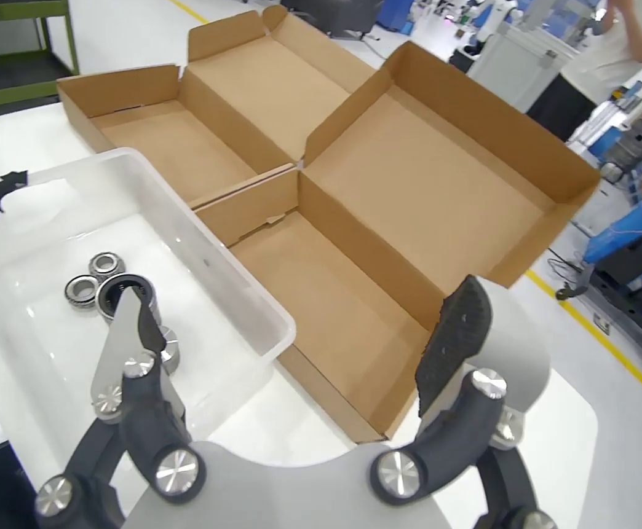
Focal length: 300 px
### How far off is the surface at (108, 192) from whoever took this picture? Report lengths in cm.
34.0cm

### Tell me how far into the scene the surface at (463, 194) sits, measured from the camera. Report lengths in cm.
42.3cm

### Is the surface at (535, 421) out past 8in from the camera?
Yes

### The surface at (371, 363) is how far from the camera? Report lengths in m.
0.383m

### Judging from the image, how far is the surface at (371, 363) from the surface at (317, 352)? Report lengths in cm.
7.6cm

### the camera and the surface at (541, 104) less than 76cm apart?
No

